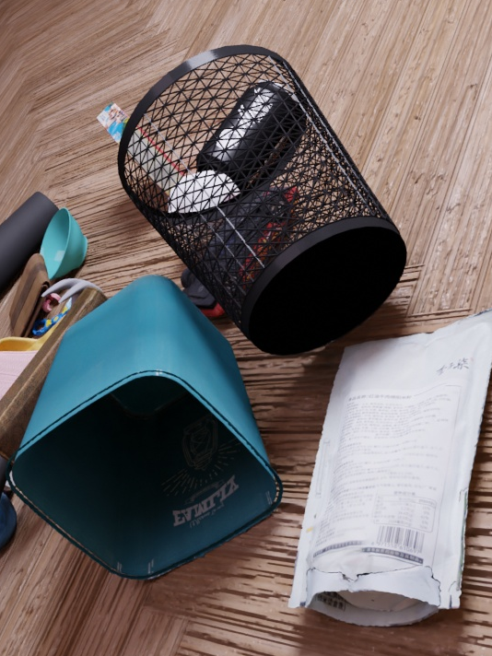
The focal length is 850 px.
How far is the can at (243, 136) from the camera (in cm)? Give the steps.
Edges: (289, 92), (227, 175)
Actual span ~ 14.0 cm
Span in pixels = sqrt((289 - 227)**2 + (175 - 92)**2) = 104 px
Distance = focal length * actual span / span in pixels = 850 * 14.0 / 104 = 114.4 cm
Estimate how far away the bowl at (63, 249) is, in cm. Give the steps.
Edges: (62, 208), (62, 278)
Actual span ~ 11.1 cm
Span in pixels = 278 - 208 = 70 px
Distance = focal length * actual span / span in pixels = 850 * 11.1 / 70 = 134.8 cm
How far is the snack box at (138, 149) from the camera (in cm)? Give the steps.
Edges: (107, 105), (178, 181)
Actual span ~ 15.6 cm
Span in pixels = sqrt((178 - 107)**2 + (181 - 105)**2) = 104 px
Distance = focal length * actual span / span in pixels = 850 * 15.6 / 104 = 127.5 cm
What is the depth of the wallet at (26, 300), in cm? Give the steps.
Edges: (42, 255), (14, 336)
Actual span ~ 13.4 cm
Span in pixels = sqrt((42 - 14)**2 + (336 - 255)**2) = 86 px
Distance = focal length * actual span / span in pixels = 850 * 13.4 / 86 = 132.4 cm
